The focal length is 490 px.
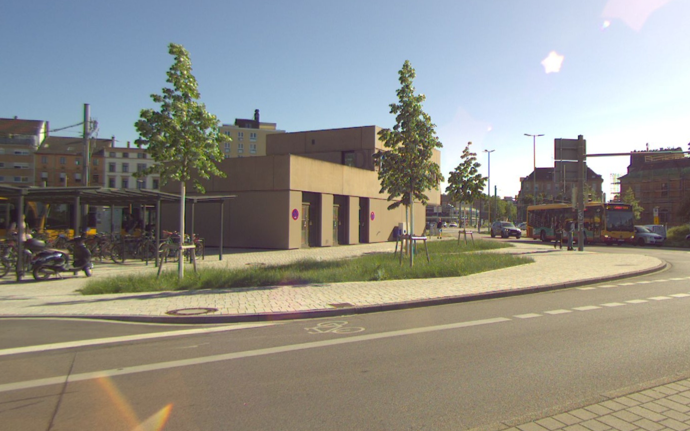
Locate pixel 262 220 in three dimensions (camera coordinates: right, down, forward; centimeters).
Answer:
(-410, 26, 2549)

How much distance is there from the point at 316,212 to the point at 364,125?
332 inches

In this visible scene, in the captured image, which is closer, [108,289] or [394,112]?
[108,289]

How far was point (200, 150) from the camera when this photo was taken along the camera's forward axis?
42.5 feet

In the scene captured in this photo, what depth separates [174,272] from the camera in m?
12.5

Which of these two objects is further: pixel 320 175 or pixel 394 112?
pixel 320 175

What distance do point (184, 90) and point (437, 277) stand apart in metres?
7.82

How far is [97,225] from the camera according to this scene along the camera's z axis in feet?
85.2

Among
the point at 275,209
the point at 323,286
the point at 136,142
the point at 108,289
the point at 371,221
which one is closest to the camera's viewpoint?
the point at 323,286

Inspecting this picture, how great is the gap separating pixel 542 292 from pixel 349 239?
68.3 ft

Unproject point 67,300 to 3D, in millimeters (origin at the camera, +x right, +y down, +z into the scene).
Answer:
(-5028, 1495, 9651)

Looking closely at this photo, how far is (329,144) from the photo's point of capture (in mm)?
34187

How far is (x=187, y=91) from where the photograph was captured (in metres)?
13.0

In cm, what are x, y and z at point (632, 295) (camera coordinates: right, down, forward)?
(545, 147, 884)

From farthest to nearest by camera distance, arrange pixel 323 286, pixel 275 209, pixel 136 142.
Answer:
pixel 275 209 → pixel 136 142 → pixel 323 286

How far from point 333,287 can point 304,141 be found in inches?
1001

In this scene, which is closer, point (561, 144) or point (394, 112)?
point (394, 112)

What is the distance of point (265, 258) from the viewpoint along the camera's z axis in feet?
66.1

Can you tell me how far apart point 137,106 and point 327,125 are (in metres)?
22.0

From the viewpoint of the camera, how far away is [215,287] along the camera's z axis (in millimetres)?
11325

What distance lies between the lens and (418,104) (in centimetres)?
1466

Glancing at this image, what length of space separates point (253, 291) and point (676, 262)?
14564mm

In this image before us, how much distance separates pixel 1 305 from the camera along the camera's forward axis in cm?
913
